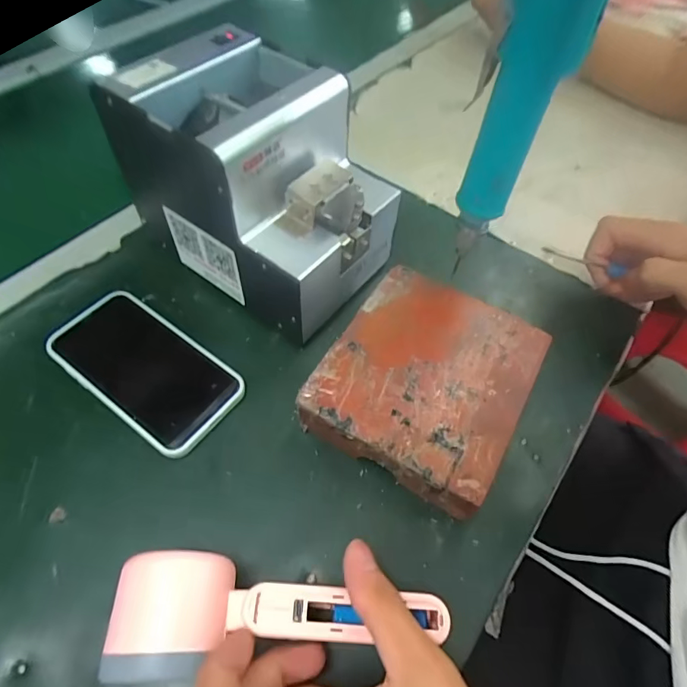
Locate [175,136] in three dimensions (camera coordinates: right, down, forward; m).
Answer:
(-0.101, -0.125, 0.276)

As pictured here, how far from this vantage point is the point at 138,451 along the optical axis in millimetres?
310

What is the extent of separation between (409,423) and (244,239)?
0.538 ft

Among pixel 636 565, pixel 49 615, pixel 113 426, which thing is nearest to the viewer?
pixel 49 615

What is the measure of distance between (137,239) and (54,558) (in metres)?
0.253

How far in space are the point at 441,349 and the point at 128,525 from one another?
23.6 centimetres

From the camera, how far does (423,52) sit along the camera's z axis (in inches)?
25.80

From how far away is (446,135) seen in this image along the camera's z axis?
738mm

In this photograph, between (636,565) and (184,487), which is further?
(636,565)

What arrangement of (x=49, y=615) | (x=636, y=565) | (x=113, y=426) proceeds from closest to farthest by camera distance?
(x=49, y=615) → (x=113, y=426) → (x=636, y=565)

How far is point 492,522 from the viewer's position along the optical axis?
0.966 ft

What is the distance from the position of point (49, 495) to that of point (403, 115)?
63.2 centimetres

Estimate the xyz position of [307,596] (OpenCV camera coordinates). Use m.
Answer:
(-0.018, 0.129, 0.232)

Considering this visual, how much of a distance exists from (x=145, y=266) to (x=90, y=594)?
0.250m

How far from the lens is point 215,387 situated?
334 mm

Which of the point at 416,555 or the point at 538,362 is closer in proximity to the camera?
the point at 416,555

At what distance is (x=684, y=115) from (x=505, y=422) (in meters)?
0.514

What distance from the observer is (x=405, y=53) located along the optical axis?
0.638 m

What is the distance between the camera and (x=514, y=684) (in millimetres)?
396

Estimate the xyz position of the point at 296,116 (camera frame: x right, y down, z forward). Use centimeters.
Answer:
(-3.1, -14.7, 29.5)

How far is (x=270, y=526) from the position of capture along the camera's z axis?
29.1 centimetres

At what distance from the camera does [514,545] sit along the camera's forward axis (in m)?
0.284

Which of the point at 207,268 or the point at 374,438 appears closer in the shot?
the point at 374,438
